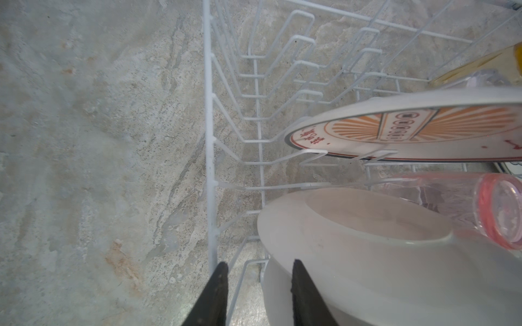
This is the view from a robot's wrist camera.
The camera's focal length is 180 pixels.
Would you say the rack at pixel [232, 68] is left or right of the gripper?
Left.
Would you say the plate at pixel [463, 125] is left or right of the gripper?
Right.
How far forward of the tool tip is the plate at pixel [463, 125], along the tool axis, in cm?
3.5 cm.
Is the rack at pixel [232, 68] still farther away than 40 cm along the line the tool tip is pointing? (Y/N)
N.
